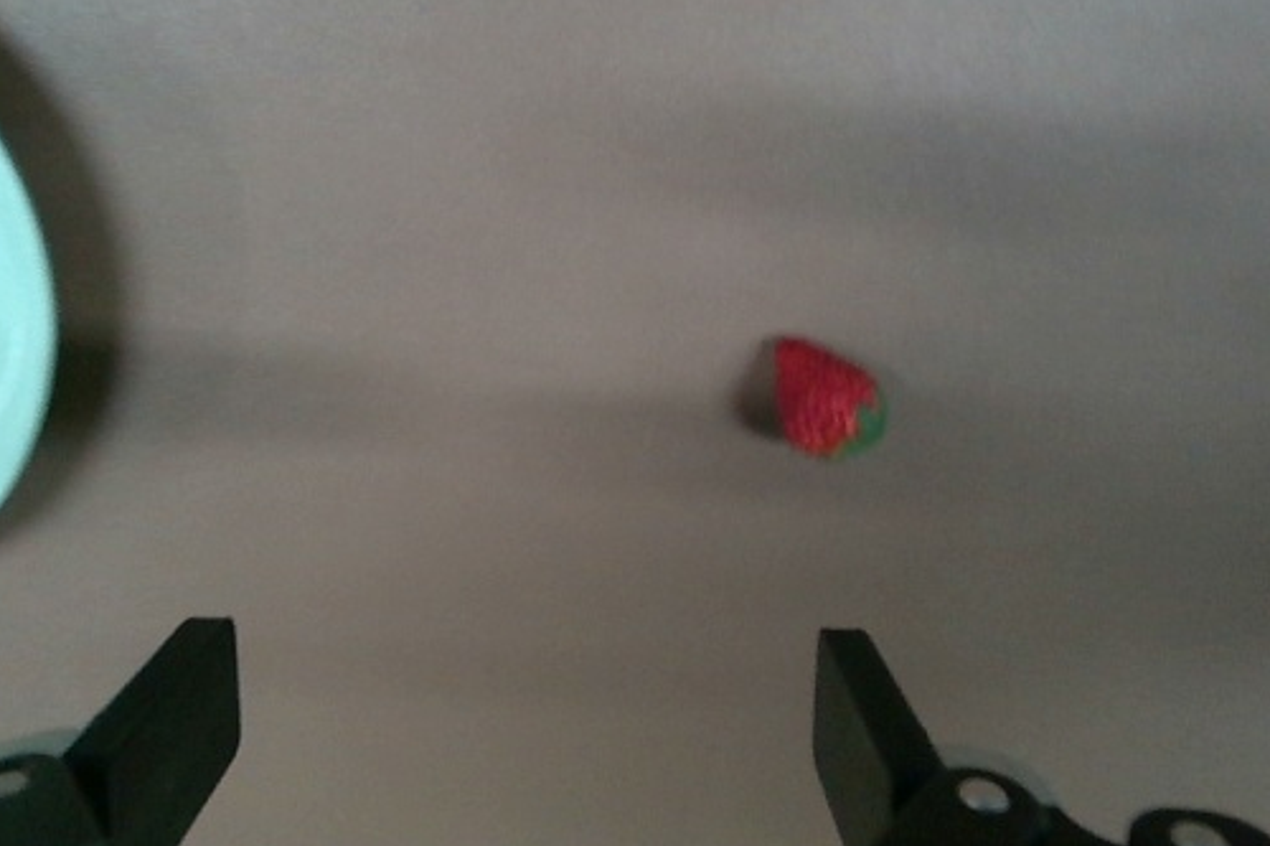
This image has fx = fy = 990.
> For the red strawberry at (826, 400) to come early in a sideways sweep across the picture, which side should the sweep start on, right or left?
Right.
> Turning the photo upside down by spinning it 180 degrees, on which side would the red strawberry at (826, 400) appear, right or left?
Left.
